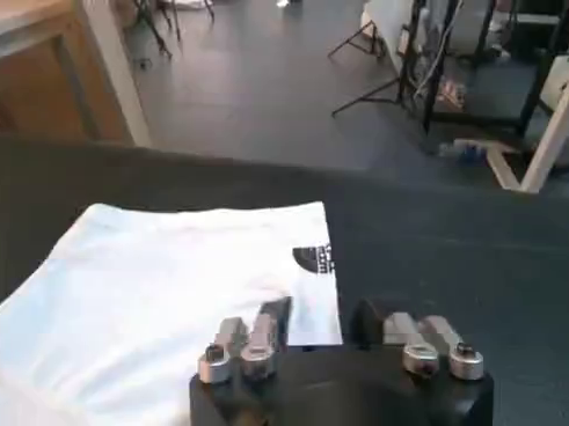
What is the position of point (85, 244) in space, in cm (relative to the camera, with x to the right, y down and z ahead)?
(-12.7, 2.0, 24.9)

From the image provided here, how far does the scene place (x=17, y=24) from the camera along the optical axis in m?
0.799

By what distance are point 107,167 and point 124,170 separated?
17mm

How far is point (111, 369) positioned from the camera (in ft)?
0.619

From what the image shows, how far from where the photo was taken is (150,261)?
24.2 centimetres

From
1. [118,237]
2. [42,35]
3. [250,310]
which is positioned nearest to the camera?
[250,310]

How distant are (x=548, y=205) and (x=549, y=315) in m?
0.107

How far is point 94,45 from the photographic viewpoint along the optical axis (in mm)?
856

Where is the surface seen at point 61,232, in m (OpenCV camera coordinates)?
(-0.150, 0.013, 0.264)

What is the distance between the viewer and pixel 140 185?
300 mm

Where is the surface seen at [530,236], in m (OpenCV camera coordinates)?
(0.172, 0.016, 0.251)

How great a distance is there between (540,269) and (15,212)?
0.360 meters

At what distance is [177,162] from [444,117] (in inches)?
76.08

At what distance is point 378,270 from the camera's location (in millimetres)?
233

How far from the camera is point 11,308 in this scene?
0.214 m

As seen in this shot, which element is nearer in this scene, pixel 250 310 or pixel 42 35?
pixel 250 310

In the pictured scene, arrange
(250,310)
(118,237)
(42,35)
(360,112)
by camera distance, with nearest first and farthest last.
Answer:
(250,310) → (118,237) → (42,35) → (360,112)

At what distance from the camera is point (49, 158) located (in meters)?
0.331

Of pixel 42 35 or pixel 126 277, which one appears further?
pixel 42 35

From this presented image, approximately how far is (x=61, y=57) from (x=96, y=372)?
101.3 cm

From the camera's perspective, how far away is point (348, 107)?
2132 millimetres

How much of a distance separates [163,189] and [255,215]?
0.080m

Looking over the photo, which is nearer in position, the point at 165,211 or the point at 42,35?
the point at 165,211
